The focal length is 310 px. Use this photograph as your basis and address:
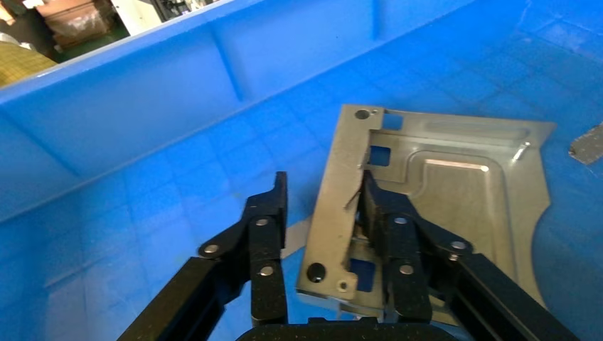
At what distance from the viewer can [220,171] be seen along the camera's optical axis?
241mm

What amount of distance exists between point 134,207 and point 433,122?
0.22m

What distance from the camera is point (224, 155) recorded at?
0.25 meters

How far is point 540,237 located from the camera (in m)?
0.18

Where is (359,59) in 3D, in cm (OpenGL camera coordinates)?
(5.6, 11.3, -30.3)

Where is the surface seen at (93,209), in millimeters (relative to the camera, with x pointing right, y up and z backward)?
(-160, -27, -236)

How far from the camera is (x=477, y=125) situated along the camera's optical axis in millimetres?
201

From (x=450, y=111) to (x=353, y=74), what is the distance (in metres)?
0.09

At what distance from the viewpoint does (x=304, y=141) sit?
0.25 m

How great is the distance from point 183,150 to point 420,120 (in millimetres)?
188

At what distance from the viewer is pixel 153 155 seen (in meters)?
0.26

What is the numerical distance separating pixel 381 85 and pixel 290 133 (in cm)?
9.5

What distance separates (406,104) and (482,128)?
70mm

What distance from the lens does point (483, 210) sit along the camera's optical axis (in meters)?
0.18

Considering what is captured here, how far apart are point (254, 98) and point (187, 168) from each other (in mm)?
86

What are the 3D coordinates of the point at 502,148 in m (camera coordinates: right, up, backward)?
(0.135, 0.018, -0.207)

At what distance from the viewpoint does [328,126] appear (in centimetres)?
25.4

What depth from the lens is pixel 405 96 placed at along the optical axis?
0.26m
